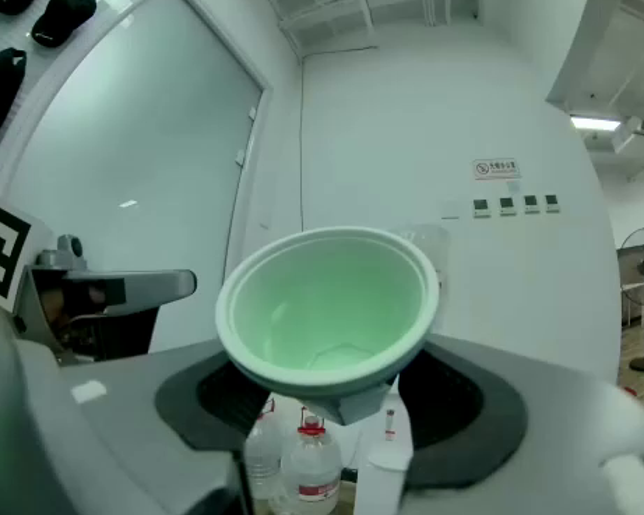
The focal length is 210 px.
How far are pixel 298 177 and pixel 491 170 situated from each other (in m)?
1.129

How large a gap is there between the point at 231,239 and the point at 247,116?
75.8cm

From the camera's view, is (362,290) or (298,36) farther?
(298,36)

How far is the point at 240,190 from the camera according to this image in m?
1.060

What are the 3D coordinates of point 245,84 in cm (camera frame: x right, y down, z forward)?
(-50.1, -105.3, 101.1)

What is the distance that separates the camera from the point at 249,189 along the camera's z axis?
110.4 centimetres

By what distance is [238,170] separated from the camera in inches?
41.81

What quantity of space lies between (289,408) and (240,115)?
159.3 centimetres

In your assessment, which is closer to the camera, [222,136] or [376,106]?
[222,136]

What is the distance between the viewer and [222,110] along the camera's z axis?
91.6cm

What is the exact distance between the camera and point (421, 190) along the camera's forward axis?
3.245 ft

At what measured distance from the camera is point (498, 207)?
0.837 meters

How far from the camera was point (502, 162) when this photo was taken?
2.744 ft

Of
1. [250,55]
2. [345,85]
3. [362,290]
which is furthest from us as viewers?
[345,85]

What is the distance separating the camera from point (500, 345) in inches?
30.33

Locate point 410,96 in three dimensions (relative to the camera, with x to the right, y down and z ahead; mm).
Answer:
(572, -1038, 1063)

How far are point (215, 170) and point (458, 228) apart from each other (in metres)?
1.239

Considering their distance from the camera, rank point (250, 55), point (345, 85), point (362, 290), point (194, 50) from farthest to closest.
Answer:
point (345, 85)
point (250, 55)
point (194, 50)
point (362, 290)

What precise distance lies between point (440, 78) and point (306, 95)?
3.337 feet

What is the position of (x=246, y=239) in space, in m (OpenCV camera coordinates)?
(-0.406, -0.091, 1.104)

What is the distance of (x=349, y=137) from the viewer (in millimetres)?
1173

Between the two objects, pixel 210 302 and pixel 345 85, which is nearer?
pixel 210 302

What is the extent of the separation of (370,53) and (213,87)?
51.72 inches
